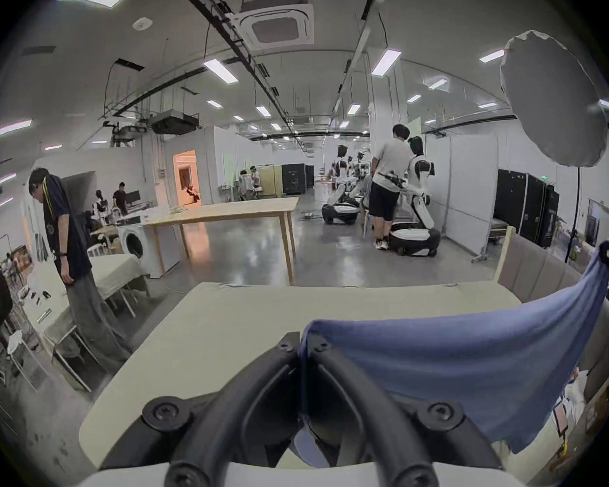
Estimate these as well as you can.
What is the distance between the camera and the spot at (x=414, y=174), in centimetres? ~203 cm.
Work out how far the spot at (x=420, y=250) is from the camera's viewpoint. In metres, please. ~2.21 m.
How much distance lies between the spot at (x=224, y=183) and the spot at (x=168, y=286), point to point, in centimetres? ~539 cm.
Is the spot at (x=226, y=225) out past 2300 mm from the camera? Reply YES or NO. YES.
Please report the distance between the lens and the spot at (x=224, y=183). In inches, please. ~251 in.
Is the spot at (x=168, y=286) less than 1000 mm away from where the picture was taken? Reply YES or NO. NO.
